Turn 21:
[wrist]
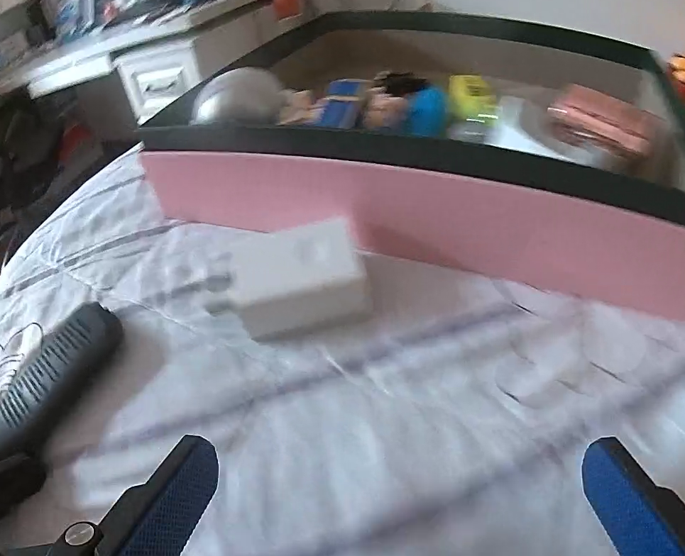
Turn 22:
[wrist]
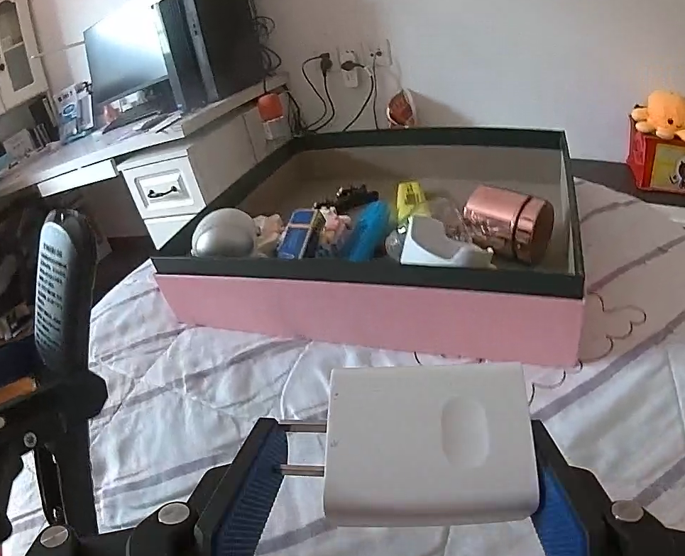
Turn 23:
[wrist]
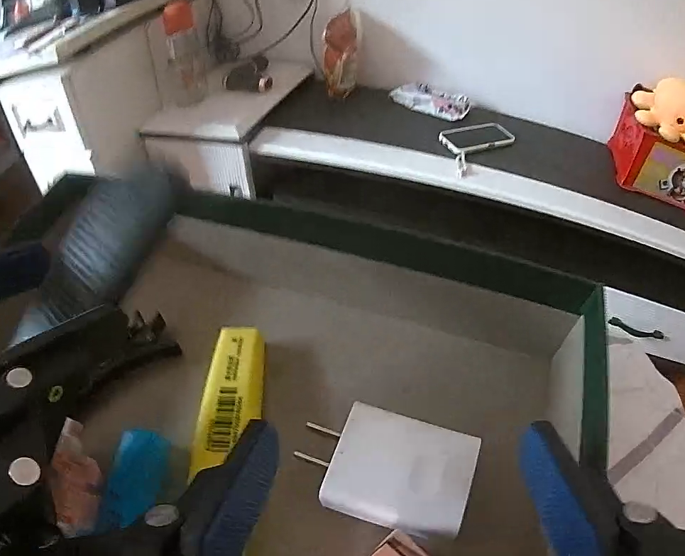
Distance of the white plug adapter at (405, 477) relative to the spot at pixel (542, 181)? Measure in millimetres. 810 mm
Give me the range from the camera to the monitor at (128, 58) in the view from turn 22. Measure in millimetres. 1353 mm
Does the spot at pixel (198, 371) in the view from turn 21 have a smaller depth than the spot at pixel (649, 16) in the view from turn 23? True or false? True
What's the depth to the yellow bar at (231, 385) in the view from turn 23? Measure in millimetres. 167 mm
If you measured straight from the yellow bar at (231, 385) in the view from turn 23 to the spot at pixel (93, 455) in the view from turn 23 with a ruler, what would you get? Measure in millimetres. 75 mm
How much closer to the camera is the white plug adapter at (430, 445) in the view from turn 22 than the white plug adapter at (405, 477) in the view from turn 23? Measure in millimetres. 44 mm
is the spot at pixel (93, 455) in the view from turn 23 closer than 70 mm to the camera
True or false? False
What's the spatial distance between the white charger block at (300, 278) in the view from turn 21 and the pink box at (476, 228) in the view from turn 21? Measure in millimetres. 69 mm
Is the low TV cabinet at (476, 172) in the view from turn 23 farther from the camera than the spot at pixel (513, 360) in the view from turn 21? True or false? True
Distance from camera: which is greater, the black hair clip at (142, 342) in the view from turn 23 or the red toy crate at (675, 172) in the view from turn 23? The red toy crate
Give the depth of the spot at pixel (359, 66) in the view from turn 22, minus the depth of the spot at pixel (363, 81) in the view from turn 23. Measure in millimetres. 199 mm
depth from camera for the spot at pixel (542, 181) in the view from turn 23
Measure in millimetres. 801 mm
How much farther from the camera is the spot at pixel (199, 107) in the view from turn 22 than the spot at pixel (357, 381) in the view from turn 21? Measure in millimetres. 1001 mm
